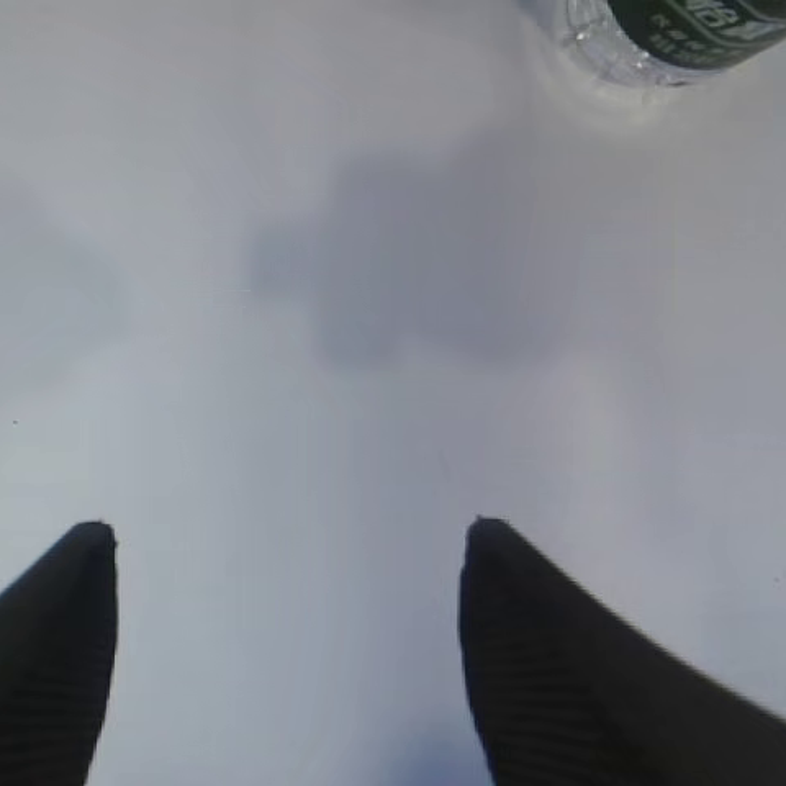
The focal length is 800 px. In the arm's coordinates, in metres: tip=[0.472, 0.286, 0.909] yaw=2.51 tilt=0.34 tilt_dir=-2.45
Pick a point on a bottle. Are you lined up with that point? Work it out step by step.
Bottle: at (637, 41)
Spot straight below the gripper: (248, 448)
Gap right in the image ≈ 0.107 m
Gap up in the image ≈ 0.120 m
Image right, in the arm's axes = (cos(yaw), sin(yaw)) = (cos(2.51), sin(2.51)) = (-0.807, 0.590)
Image up, in the arm's axes = (-sin(yaw), cos(yaw)) = (-0.590, -0.807)
Move = gap right * image right + gap up * image up = 0.107 * (-0.807, 0.590) + 0.120 * (-0.590, -0.807) = (-0.157, -0.034) m
Target = tip + move = (0.472, 0.286) + (-0.157, -0.034) = (0.315, 0.252) m
Length of the move = sqrt((-0.157)^2 + (-0.034)^2) = 0.161 m
Lined up (within 0.02 m)? 0.161 >= 0.02, so no
